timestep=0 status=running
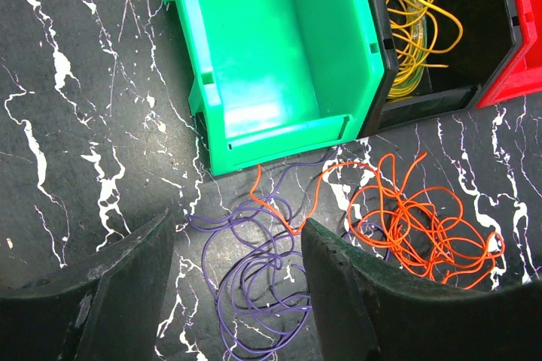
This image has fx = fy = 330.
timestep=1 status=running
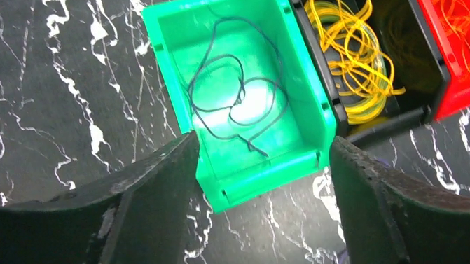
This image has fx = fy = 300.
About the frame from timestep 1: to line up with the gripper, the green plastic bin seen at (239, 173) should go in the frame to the right.
